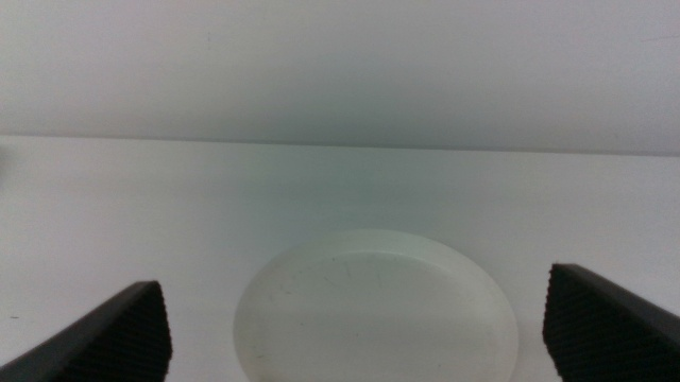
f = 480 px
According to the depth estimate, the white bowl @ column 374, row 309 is 34.8 centimeters from the camera.
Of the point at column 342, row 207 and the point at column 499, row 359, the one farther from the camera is the point at column 342, row 207.
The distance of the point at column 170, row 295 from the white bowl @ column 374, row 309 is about 15.2 centimeters.
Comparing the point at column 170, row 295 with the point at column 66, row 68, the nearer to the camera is the point at column 170, row 295.
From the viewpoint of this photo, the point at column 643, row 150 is 64.7 centimeters away.
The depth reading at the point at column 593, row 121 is 62.9 centimeters.
